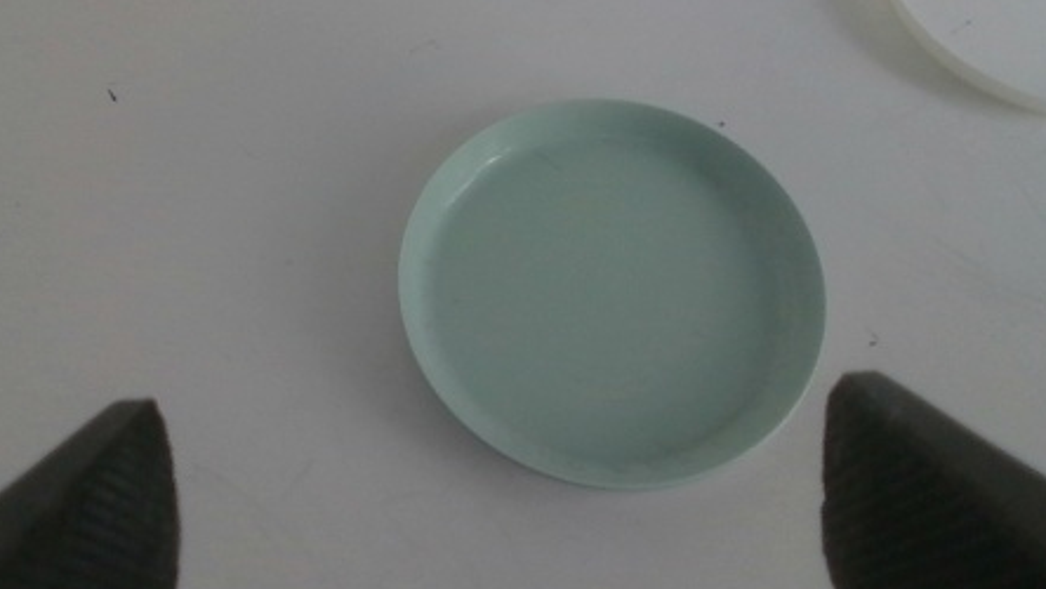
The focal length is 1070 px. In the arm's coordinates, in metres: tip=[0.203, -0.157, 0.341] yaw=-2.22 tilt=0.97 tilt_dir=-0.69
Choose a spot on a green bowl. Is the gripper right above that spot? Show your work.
Green bowl: pixel (611, 290)
Where the gripper would land: below the image
Offset right in the image ≈ 0.079 m
Offset up in the image ≈ 0.205 m
Image right, in the arm's axes = (cos(yaw), sin(yaw)) = (cos(-2.22), sin(-2.22)) = (-0.605, -0.797)
Image up, in the arm's axes = (-sin(yaw), cos(yaw)) = (0.797, -0.605)
Move = offset right × image right + offset up × image up = 0.079 × (-0.605, -0.797) + 0.205 × (0.797, -0.605) = (0.116, -0.187) m
Goal = tip + move = (0.203, -0.157) + (0.116, -0.187) = (0.319, -0.344) m
Distance to move = √(0.116² + (-0.187)²) = 0.220 m
Lined up (within 0.02 m)? 0.220 ≥ 0.02, so no
